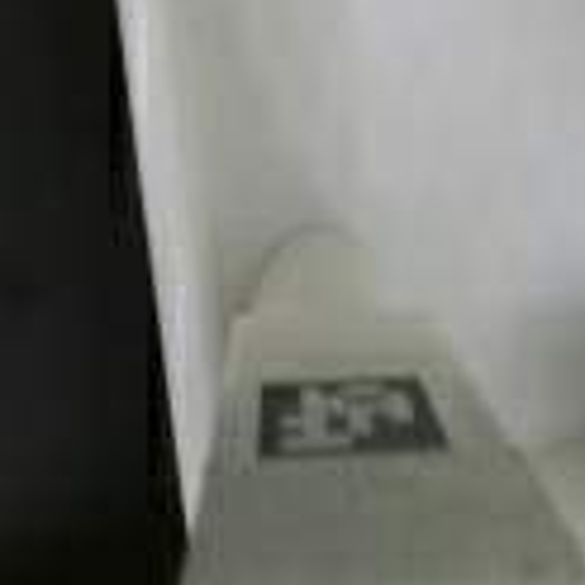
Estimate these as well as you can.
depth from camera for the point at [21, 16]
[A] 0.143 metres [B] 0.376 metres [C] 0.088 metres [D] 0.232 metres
[A] 0.143 metres
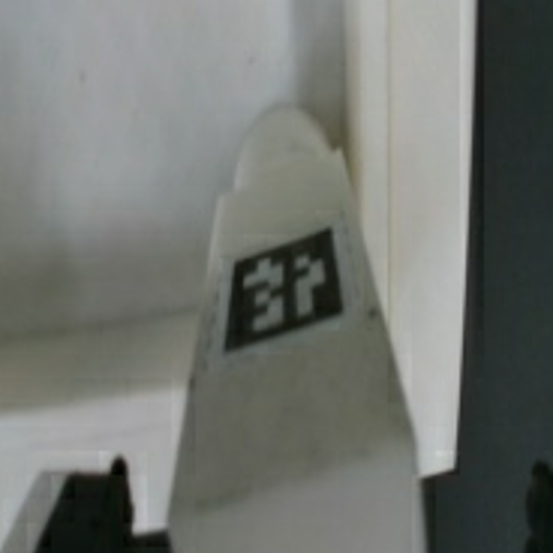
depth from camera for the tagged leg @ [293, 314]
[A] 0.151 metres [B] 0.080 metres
[B] 0.080 metres
